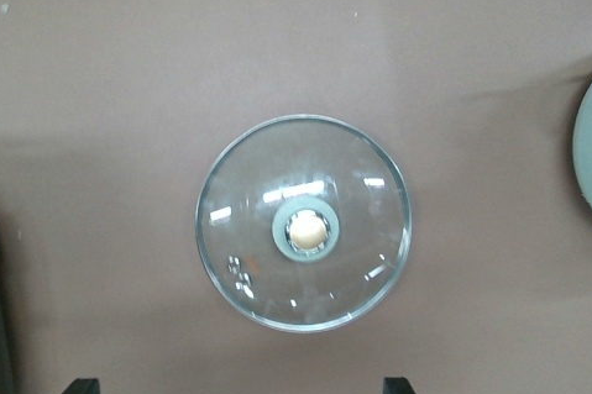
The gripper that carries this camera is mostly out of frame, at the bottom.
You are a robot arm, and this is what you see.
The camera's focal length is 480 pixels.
Estimate the straight-line distance from the gripper tips to the lid located at column 303, row 217.
(A) 4.7 in (B) 13.4 in (C) 7.9 in
Answer: B
